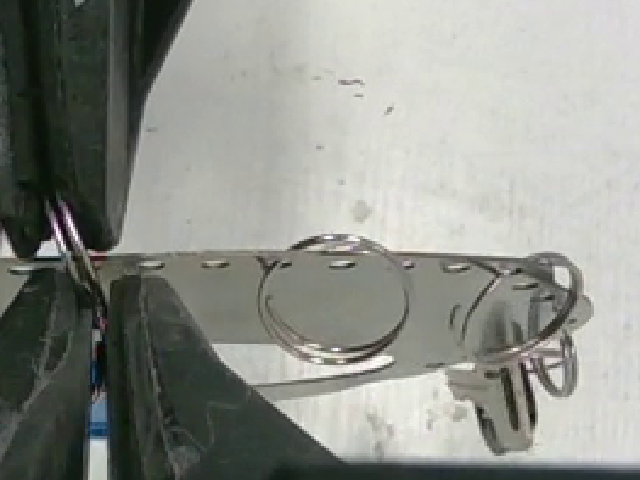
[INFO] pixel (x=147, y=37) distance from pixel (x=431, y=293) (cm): 7
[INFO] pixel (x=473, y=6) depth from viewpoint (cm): 40
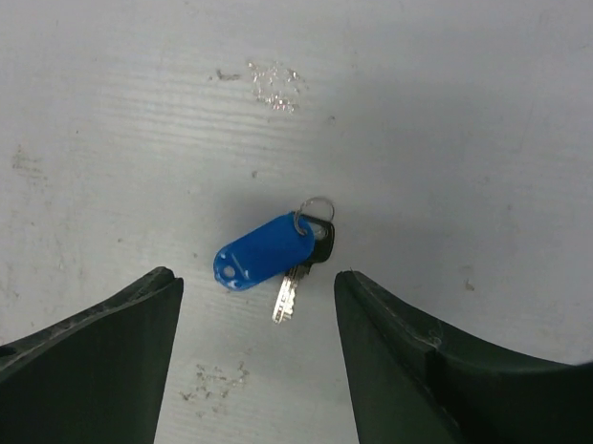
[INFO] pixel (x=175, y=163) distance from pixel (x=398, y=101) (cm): 10
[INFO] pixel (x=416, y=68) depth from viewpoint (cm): 17
